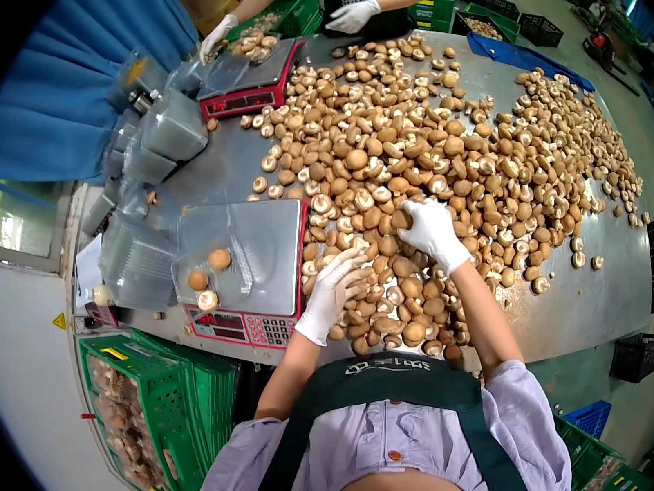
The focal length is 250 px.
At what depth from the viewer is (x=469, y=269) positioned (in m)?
0.345

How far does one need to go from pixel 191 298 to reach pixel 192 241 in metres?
0.127

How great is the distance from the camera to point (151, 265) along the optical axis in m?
0.447

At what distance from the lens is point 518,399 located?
193 mm

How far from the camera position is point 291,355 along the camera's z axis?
0.362 metres

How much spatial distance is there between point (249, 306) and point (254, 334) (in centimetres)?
8.8

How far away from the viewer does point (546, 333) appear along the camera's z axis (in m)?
0.392

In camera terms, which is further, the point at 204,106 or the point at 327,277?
the point at 204,106

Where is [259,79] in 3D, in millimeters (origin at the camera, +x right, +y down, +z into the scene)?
(-204, -478, 592)

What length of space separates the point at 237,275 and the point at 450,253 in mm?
381

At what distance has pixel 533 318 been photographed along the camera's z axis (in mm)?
412

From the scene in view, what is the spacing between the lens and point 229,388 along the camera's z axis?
66.6 centimetres

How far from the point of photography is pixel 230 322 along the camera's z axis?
0.504m

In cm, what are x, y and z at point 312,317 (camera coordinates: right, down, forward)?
(-2.2, 10.7, 36.3)

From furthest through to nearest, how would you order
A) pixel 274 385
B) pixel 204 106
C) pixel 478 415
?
pixel 204 106
pixel 274 385
pixel 478 415

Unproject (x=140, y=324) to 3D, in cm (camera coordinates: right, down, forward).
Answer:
(-62.5, 25.3, 63.3)

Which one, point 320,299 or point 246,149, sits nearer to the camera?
point 320,299

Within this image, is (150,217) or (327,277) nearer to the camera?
(327,277)

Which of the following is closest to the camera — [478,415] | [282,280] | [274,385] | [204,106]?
[478,415]

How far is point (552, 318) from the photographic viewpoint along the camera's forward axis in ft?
1.297

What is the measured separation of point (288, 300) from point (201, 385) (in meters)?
0.436

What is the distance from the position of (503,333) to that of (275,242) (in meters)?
0.423

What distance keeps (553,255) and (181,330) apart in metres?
0.997
